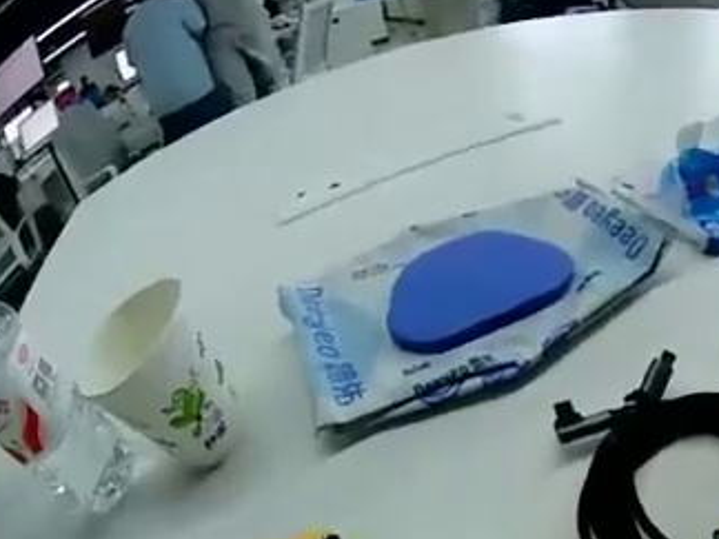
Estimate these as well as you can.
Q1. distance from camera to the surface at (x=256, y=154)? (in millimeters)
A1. 616 mm

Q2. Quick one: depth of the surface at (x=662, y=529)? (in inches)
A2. 5.1 in

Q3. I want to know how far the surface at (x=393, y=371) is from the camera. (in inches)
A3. 9.1 in

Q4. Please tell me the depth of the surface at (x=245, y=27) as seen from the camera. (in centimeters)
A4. 226.2 cm

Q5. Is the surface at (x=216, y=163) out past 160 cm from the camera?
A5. no

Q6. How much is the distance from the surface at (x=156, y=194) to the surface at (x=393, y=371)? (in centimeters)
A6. 57.2 cm

